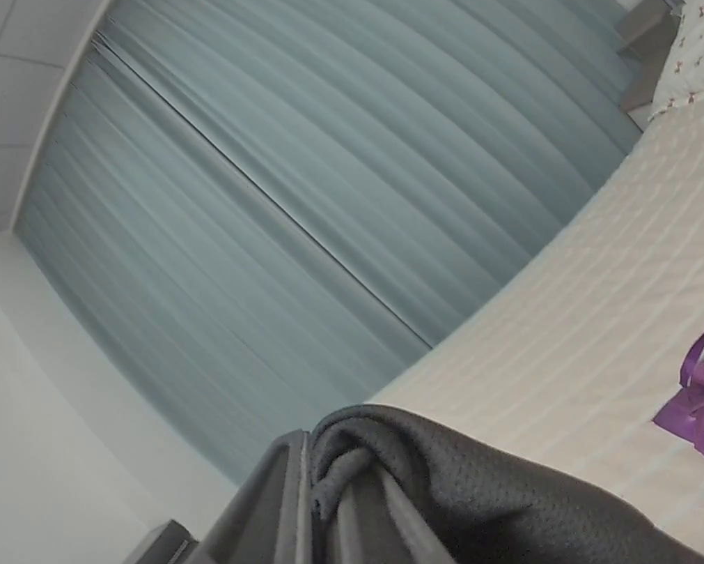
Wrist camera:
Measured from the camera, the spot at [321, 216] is 62.5in away.
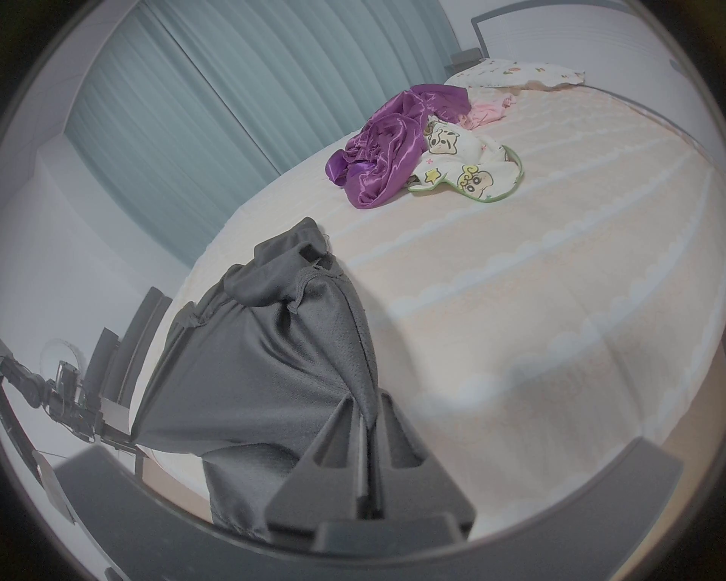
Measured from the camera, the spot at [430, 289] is 5.9in away.
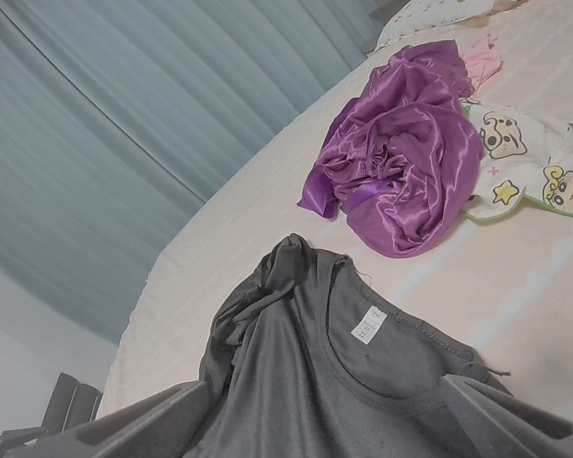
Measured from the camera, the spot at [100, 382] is 64.7in away.
